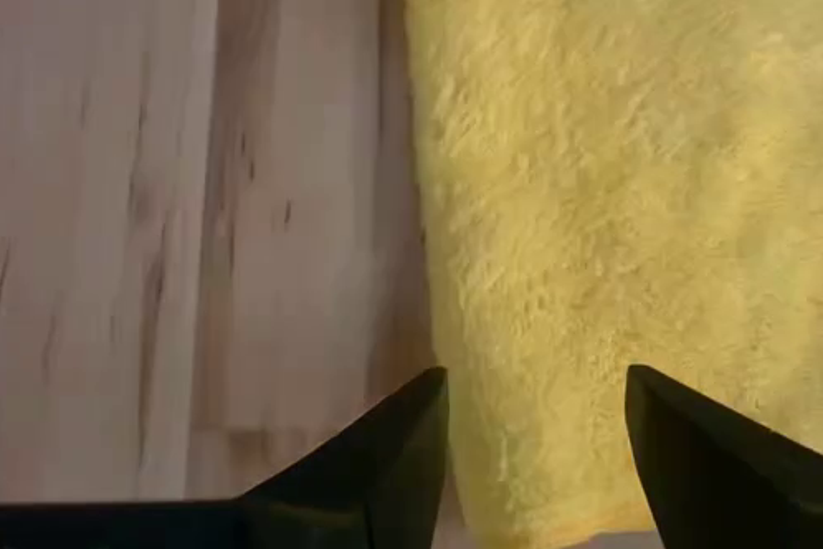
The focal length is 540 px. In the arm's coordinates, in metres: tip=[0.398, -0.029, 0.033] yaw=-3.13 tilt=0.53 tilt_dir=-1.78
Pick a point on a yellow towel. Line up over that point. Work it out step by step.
Yellow towel: at (683, 220)
Where the gripper would land: (511, 388)
Gap right in the image: about 0.054 m
Gap up in the image: about 0.050 m
Image right, in the arm's axes = (cos(yaw), sin(yaw)) = (cos(-3.13), sin(-3.13)) = (-1.000, -0.012)
Image up, in the arm's axes = (-sin(yaw), cos(yaw)) = (0.012, -1.000)
Move = gap right * image right + gap up * image up = 0.054 * (-1.000, -0.012) + 0.050 * (0.012, -1.000) = (-0.053, -0.051) m
Goal = tip + move = (0.398, -0.029) + (-0.053, -0.051) = (0.345, -0.080) m
Length of the move = sqrt((-0.053)^2 + (-0.051)^2) = 0.074 m
Lined up to begin with (within 0.02 m)? 0.074 >= 0.02, so no
